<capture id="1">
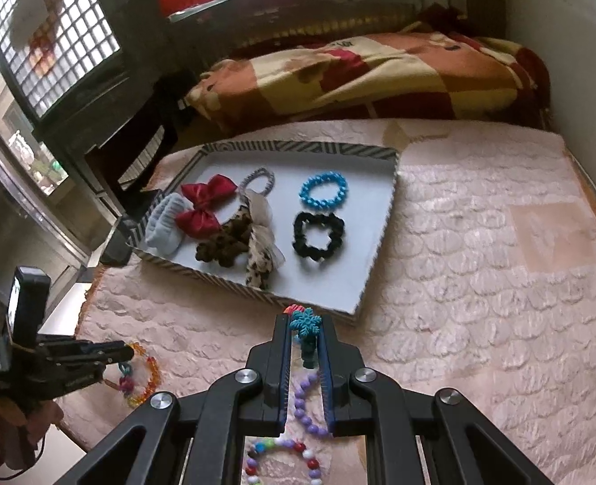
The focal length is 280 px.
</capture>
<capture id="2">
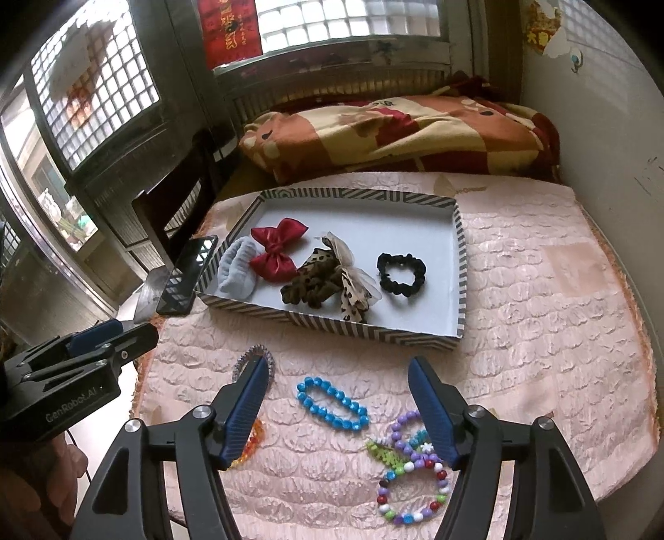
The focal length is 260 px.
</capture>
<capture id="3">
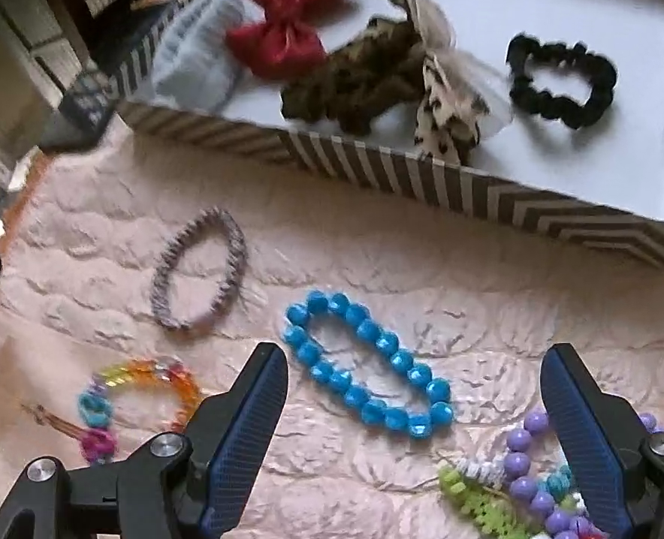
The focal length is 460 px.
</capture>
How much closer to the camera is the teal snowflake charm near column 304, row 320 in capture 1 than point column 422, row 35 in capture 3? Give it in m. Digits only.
0.090
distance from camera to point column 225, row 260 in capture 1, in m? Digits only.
0.298
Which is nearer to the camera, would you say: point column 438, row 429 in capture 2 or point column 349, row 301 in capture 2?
point column 438, row 429 in capture 2
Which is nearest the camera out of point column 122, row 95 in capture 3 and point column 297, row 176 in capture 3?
point column 297, row 176 in capture 3
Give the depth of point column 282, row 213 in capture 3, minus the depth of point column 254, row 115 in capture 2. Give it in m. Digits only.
-0.361
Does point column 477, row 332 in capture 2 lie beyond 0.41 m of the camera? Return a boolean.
False
